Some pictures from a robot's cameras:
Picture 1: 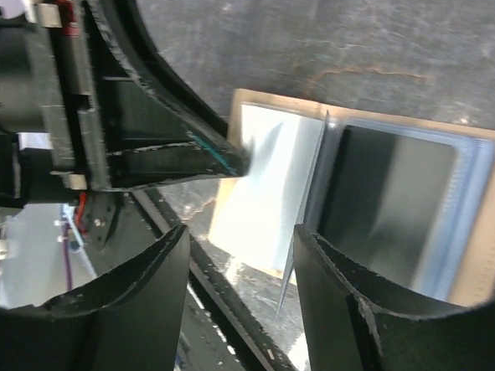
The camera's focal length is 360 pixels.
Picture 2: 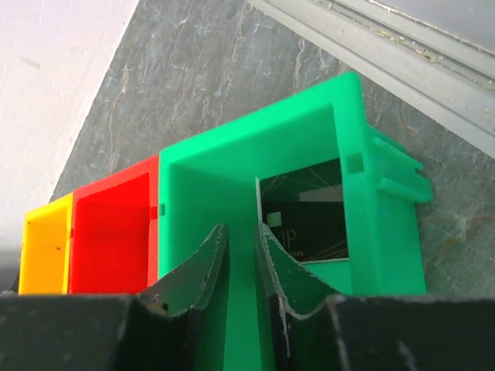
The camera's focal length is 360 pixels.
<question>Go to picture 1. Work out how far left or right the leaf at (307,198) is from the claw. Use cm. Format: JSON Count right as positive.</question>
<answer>{"right_cm": 3.5}</answer>
